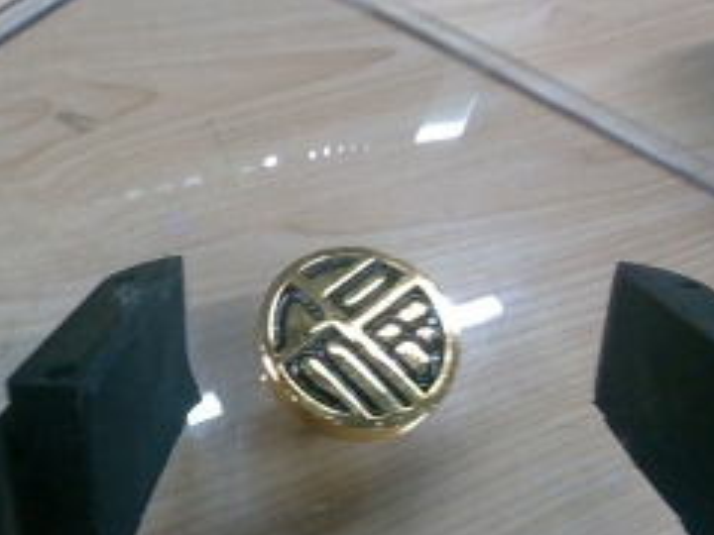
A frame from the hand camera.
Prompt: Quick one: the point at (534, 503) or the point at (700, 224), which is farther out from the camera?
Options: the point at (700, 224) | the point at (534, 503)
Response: the point at (700, 224)

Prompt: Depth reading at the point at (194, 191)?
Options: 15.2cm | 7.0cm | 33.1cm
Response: 15.2cm

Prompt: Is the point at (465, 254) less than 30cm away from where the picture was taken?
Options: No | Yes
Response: Yes

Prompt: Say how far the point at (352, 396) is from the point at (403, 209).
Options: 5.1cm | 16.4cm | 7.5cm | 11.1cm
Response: 7.5cm

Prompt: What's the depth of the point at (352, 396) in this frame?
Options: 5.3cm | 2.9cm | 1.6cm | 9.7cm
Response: 9.7cm

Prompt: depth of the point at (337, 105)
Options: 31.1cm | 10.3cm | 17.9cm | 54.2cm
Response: 17.9cm

